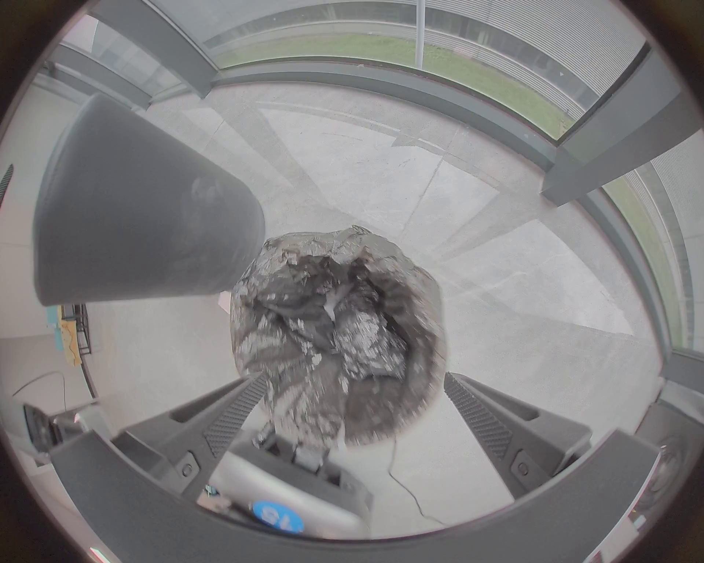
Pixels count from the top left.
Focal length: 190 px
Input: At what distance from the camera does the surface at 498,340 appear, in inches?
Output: approx. 13.9 in
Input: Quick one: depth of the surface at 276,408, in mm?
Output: approx. 180 mm
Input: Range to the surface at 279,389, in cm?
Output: approx. 20.1 cm
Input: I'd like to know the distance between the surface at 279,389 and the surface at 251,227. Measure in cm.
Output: approx. 34.2 cm
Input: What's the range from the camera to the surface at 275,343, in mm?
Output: approx. 219 mm
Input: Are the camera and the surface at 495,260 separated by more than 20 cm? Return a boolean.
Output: true
